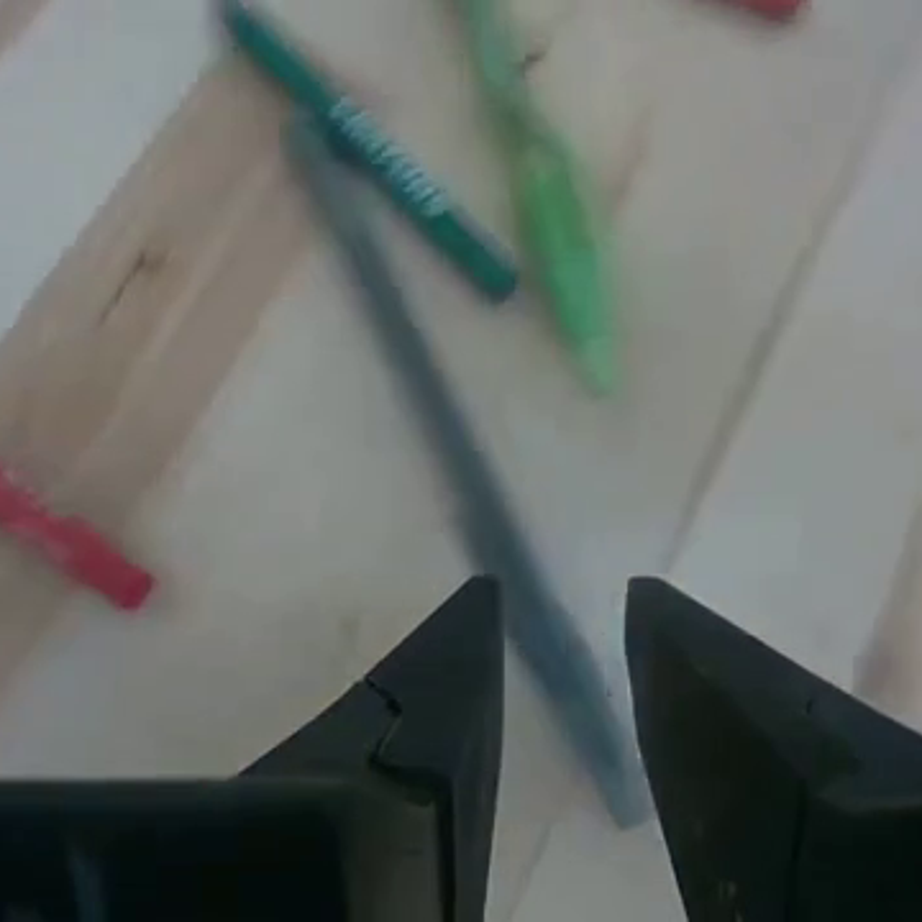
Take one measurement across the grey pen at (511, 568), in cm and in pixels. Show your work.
Real span ≈ 15.2 cm
Edges: (289, 141), (642, 820)
Span in the image = √((642 - 289)² + (820 - 141)²) = 765 px
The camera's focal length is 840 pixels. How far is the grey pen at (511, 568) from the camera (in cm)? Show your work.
Depth = focal length × real span / span in the image = 840 × 15.2 / 765 = 16.7 cm
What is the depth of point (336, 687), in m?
0.151
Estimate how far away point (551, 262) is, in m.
0.172
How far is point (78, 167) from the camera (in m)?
0.165
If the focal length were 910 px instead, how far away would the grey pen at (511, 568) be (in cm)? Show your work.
Depth = focal length × real span / span in the image = 910 × 15.2 / 765 = 18.1 cm
